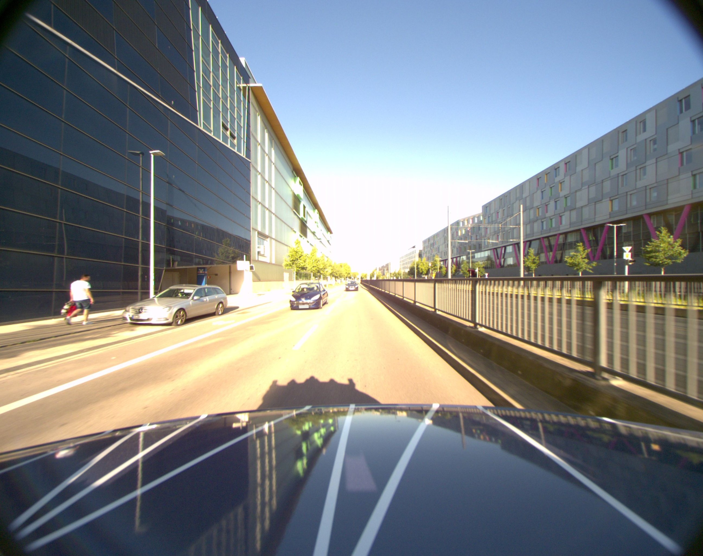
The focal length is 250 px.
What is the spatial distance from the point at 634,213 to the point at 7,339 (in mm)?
66870

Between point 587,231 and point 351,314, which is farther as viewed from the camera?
point 587,231

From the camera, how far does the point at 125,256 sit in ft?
41.0

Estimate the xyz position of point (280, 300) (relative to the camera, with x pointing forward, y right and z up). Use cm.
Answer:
(2117, -621, -168)

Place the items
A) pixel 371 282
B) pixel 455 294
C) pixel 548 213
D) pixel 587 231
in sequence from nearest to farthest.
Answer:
pixel 455 294 → pixel 371 282 → pixel 587 231 → pixel 548 213

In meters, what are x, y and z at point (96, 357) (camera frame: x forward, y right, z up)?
(5.94, -6.17, -1.84)

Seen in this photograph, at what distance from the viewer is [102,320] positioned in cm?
1007

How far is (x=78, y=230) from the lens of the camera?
1043cm

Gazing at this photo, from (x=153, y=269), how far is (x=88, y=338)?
7.21 meters

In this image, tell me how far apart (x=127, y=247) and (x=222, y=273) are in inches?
594

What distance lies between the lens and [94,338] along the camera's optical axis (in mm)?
7681

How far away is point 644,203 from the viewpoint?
39234 mm

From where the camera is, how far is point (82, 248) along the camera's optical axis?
1052cm

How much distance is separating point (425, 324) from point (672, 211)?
56.1 meters

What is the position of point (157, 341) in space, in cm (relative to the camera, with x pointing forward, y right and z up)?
(757, -598, -184)

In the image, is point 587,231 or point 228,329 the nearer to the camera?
point 228,329

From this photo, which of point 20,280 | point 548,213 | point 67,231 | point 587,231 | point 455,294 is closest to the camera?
point 455,294

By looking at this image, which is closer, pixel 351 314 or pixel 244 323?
pixel 244 323

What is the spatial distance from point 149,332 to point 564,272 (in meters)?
71.0

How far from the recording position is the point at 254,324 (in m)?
9.90

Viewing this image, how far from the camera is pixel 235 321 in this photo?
10.9 metres

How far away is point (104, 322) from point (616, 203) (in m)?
69.4

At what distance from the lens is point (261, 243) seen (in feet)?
113
